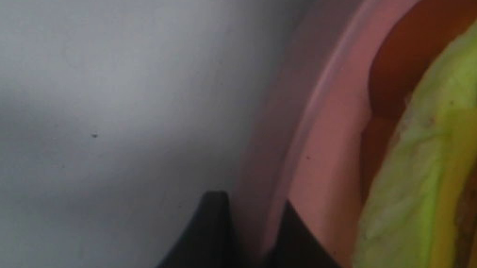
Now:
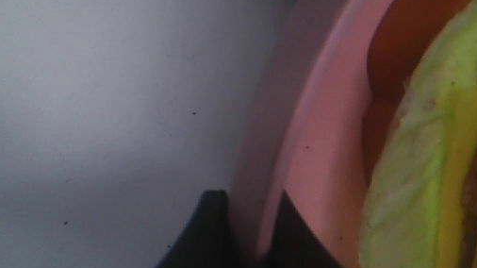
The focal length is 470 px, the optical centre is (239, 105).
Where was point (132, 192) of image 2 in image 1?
[8, 257]
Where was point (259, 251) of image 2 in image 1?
on the gripper
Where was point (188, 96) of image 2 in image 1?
[74, 128]
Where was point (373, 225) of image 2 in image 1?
moved
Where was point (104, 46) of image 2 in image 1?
out of view
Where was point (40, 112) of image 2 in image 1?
out of view
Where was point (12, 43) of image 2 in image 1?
out of view
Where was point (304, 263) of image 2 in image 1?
on the gripper
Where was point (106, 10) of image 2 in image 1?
out of view
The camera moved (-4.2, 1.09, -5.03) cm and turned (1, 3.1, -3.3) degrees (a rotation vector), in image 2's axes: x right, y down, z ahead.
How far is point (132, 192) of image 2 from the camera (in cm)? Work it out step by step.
In image 1: (8, 257)
Lens distortion: small
Corrected for the turn = (8, 257) rotated by (-1, -3.1, 3.3) degrees = (-35, 256)
Disparity in x = -35 − 132 = -167 px
Pixels from centre = -35 − 239 = -274 px
Depth = (focal length × move right − pixels from centre × move ahead) / disparity = (470 × (-4.2) − (-274) × (-5.03)) / (-167) = (-1974 − 1378.22) / (-167) = -3352.22 / (-167) = 20.1 cm
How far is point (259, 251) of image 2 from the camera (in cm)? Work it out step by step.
In image 1: it moves with the camera, so can't triangulate
Depth ≈ 9.1 cm
